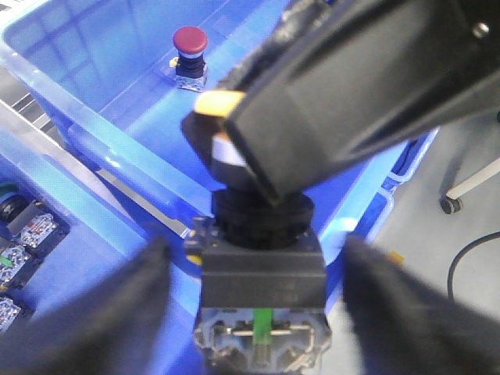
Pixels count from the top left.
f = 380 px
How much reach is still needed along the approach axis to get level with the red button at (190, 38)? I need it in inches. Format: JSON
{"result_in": 13.9}
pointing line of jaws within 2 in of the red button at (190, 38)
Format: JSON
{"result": false}
